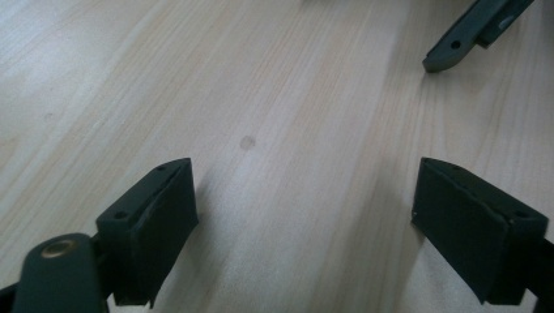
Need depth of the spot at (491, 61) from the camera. about 134 mm
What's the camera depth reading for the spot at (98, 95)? about 124 mm
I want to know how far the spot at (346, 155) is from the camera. about 113 mm
